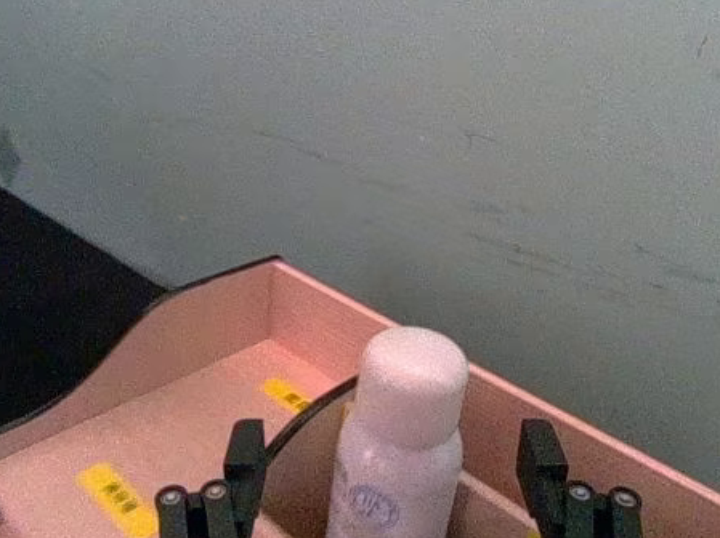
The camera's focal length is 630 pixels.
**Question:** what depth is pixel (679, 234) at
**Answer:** 30.8cm

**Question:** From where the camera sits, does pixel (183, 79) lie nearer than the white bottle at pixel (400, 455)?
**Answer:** No

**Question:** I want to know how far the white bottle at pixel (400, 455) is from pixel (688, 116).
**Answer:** 21.0cm

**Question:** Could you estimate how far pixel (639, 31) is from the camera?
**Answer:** 28.9cm

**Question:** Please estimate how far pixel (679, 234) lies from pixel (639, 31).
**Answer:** 10.0cm

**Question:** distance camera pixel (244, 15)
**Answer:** 44.5cm

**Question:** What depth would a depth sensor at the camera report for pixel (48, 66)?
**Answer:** 63.6cm

